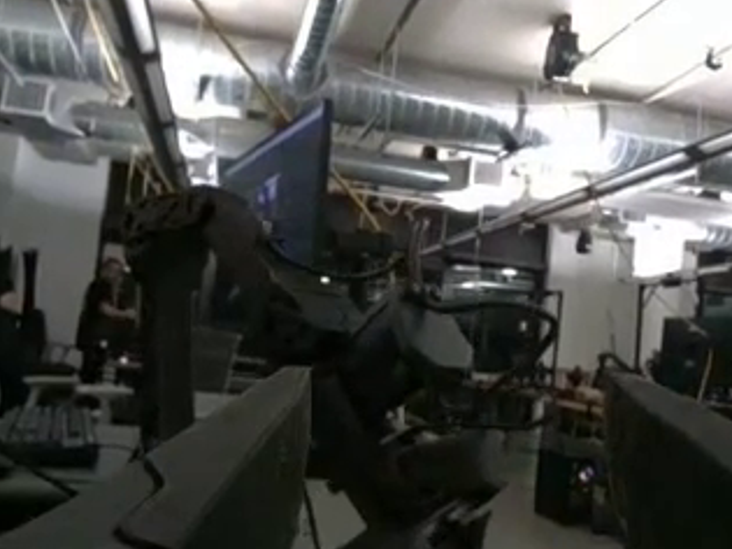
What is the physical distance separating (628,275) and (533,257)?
2.120 feet

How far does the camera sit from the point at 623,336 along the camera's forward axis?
16.131 ft

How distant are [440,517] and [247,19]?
12.027 ft

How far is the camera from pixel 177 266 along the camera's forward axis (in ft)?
2.226

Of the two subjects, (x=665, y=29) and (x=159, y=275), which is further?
(x=665, y=29)

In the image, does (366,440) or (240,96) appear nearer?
(366,440)

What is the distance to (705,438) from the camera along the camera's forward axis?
0.080 metres

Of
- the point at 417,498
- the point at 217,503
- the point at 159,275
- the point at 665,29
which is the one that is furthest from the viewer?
the point at 665,29

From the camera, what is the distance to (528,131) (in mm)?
4262

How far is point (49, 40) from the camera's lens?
384.4 centimetres

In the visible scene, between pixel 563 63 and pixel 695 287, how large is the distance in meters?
2.004

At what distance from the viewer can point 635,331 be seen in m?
4.913

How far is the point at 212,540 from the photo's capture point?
0.069 metres

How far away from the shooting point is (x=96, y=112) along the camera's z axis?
14.604 ft

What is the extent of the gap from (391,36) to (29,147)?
88.60 inches

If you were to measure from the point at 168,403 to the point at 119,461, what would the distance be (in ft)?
1.533

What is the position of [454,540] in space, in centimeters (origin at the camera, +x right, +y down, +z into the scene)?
(5.6, 16.8, 47.6)

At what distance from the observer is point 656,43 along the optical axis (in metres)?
3.704

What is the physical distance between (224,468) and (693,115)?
474.2cm

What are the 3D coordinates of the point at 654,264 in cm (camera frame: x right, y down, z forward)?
(193.7, -7.0, 499.0)

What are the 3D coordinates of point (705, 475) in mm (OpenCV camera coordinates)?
(35, 21, 77)

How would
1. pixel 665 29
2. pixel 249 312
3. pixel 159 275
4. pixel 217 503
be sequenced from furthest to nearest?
pixel 665 29 → pixel 159 275 → pixel 249 312 → pixel 217 503

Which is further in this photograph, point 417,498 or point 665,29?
point 665,29
